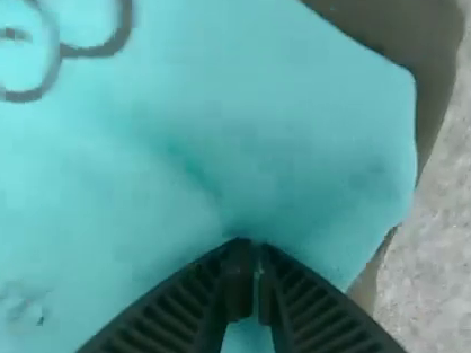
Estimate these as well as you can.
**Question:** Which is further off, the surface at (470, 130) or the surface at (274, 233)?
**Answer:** the surface at (470, 130)

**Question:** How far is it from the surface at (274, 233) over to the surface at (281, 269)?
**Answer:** about 0.6 in

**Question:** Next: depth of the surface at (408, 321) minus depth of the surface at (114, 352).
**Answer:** about 4.0 in

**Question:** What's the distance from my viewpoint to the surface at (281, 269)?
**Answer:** about 4.9 in

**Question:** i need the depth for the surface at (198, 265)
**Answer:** about 4.8 in

